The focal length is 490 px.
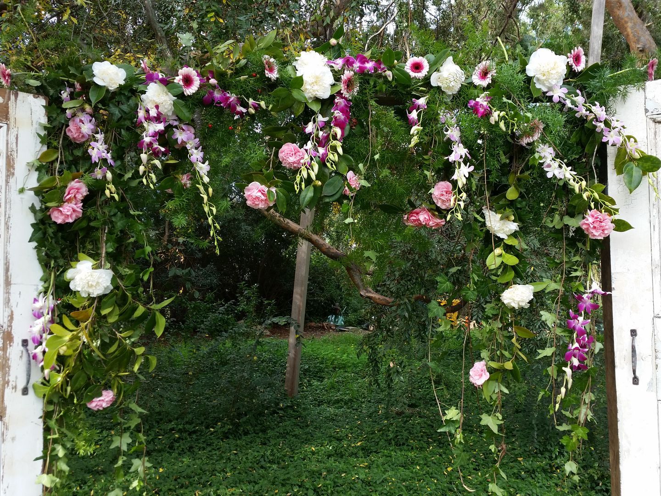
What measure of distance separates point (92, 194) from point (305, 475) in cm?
243

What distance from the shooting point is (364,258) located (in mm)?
2629

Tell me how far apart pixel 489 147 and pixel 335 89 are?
19.6 inches

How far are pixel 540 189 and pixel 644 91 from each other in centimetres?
41

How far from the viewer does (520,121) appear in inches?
53.7

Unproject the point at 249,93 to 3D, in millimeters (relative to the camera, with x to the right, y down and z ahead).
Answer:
(-252, -492, 1591)

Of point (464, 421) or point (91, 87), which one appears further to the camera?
point (464, 421)

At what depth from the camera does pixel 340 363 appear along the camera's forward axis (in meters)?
6.27

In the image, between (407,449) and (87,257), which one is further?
(407,449)

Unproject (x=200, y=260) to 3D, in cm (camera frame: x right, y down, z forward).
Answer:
(-206, 19, 810)

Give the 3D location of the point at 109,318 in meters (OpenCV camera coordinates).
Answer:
(-0.66, 0.21, 1.54)

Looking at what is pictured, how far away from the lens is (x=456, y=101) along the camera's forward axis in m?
1.48

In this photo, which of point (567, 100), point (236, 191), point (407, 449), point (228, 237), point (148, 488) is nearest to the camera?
point (567, 100)

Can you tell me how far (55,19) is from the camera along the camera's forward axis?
4117mm

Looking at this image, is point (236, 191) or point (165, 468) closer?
point (165, 468)

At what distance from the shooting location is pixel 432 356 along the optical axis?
4349 millimetres

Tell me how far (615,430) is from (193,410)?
354 centimetres

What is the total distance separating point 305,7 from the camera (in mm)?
4009

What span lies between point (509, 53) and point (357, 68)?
0.51m

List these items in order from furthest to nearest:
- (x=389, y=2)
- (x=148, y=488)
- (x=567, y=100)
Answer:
(x=389, y=2), (x=148, y=488), (x=567, y=100)

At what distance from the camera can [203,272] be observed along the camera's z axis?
7.62 m

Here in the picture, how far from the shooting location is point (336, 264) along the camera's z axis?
122 inches

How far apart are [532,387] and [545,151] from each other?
8.79ft
